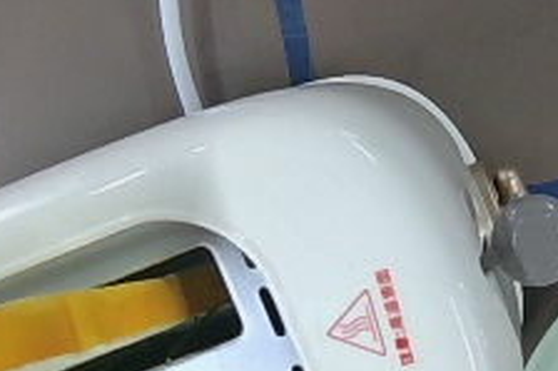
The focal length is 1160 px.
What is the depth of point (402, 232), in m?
0.283
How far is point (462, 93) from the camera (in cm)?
43.6
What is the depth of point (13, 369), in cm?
23.6
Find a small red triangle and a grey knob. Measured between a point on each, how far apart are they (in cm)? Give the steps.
Small red triangle: at (354, 324), depth ≈ 28.8 cm
Grey knob: at (539, 237), depth ≈ 30.6 cm
Gap in the image plane ≈ 5.3 cm
Depth gap = 30.6 - 28.8 = 1.8 cm
Straight-line distance = √(gap in the image plane² + depth gap²) = √(5.3² + 1.8²) = 5.6 cm
